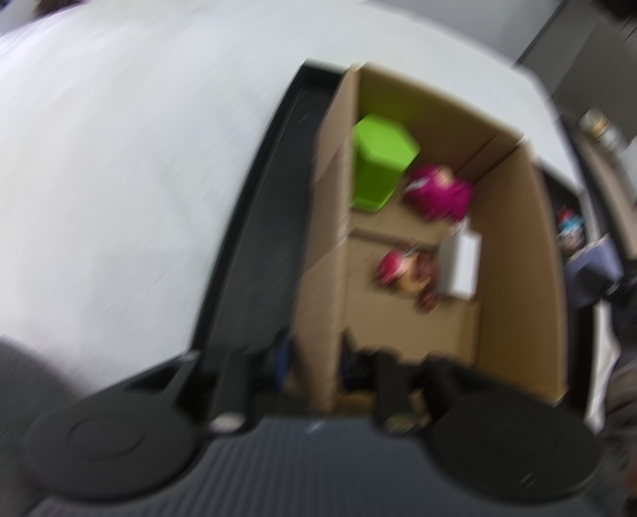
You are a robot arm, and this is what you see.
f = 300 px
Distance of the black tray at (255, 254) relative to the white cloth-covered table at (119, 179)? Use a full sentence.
The real-world distance between the white cloth-covered table at (119, 179) and the black tray at (255, 254) is approximately 145 millimeters.

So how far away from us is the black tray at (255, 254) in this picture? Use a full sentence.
The range from the camera to the black tray at (255, 254) is 208 millimeters.

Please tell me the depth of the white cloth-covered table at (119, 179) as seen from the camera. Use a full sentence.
From the viewpoint of this photo, the white cloth-covered table at (119, 179) is 211 millimeters away.

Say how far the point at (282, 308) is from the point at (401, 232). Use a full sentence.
The point at (401, 232) lies at a distance from the point at (282, 308) of about 108 millimeters.

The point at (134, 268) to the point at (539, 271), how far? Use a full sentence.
Measured point to point, the point at (134, 268) and the point at (539, 271) are 284 millimeters apart.

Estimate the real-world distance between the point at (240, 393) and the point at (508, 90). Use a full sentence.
Between the point at (240, 393) and the point at (508, 90), the distance is 600 millimeters.

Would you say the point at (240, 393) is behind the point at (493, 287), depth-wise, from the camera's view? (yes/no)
no

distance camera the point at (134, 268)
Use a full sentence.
From the viewpoint of this photo, the point at (134, 268) is 193 millimeters away.

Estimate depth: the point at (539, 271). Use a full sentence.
The point at (539, 271) has a depth from the camera of 155 millimeters.

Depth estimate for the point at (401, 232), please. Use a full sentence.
The depth at the point at (401, 232) is 224 millimeters.

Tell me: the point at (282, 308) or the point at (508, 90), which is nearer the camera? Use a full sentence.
The nearer to the camera, of the point at (282, 308) and the point at (508, 90), is the point at (282, 308).

